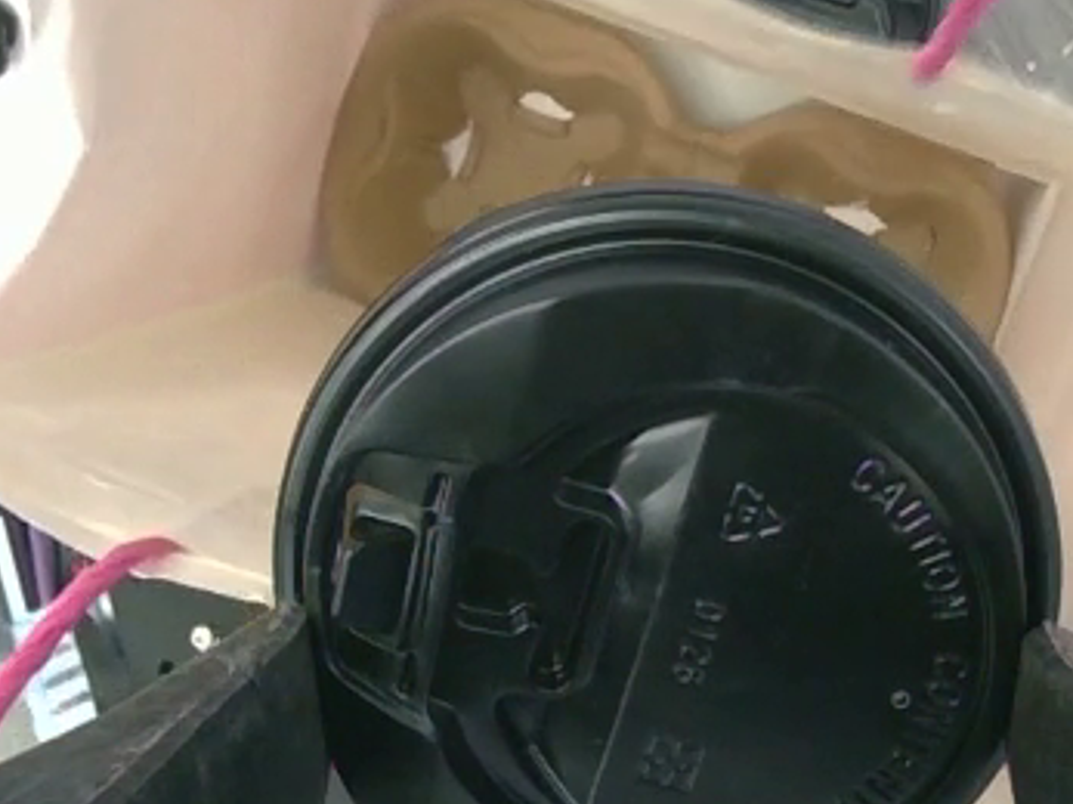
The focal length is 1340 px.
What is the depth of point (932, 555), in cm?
13.9
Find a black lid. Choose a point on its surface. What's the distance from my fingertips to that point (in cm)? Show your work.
Where the fingertips would meet: pixel (671, 652), depth ≈ 14.9 cm
Black lid: pixel (672, 548), depth ≈ 14.0 cm
Ahead = object depth - fingertip depth = 14.0 - 14.9 = -0.9 cm
Right of the fingertips ≈ 0.0 cm
Down from the fingertips ≈ -1.2 cm
Distance = √(ahead² + right² + down²) = √((-0.9)² + 0.0² + (-1.2)²) = 1.5 cm
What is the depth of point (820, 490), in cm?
13.8
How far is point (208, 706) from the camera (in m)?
0.113
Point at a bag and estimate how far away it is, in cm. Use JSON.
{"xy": [81, 310], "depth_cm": 25.7}
